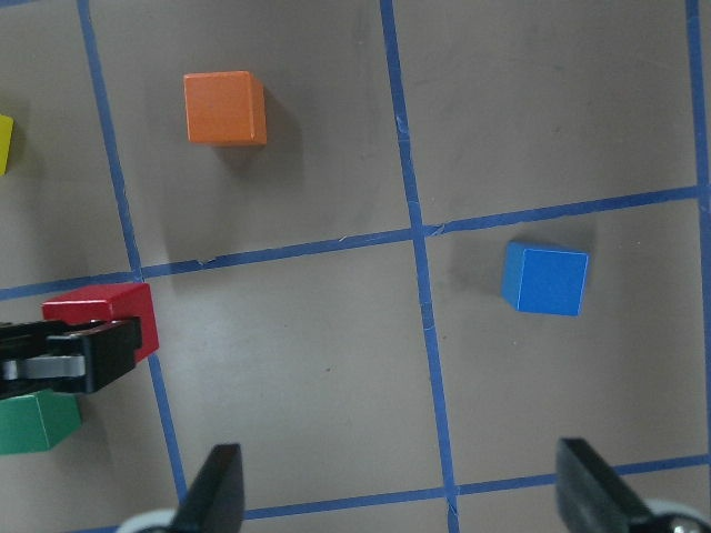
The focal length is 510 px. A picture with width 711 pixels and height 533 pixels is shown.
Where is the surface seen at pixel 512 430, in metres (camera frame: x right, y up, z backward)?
(0.135, -0.150, -0.461)

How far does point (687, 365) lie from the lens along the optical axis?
1.472ft

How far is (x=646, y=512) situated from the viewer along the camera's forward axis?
11.1cm

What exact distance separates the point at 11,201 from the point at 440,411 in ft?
1.369

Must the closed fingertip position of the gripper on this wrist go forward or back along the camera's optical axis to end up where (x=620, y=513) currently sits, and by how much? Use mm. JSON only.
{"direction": "back", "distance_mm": 50}

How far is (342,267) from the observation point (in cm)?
44.3

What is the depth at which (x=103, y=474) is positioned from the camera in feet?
1.569

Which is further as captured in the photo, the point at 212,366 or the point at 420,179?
the point at 212,366

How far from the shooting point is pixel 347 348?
45.4 cm

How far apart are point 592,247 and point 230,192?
31.0 centimetres

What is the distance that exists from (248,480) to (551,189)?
375mm

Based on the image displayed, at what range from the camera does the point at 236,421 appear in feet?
1.532

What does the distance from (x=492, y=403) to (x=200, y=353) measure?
0.867 ft

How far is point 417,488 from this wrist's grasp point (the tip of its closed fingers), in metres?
0.348

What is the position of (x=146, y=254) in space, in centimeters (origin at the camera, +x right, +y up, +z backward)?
(-18.7, 0.7, -44.6)

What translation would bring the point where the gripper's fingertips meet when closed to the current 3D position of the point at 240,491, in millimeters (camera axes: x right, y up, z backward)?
(-45, -4, 15)

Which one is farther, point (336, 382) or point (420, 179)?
point (336, 382)

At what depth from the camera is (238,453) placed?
0.466ft

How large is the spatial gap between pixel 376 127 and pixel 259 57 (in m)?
0.110

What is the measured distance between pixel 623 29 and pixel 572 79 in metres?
0.054

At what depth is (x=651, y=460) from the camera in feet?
1.517

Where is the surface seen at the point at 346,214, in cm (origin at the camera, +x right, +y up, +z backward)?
(-1.4, 4.1, -43.6)

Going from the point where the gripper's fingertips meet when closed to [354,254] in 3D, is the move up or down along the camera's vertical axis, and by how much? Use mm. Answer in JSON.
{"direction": "up", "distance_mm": 67}

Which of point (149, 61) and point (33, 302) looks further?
point (33, 302)

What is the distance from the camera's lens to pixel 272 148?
0.429 metres
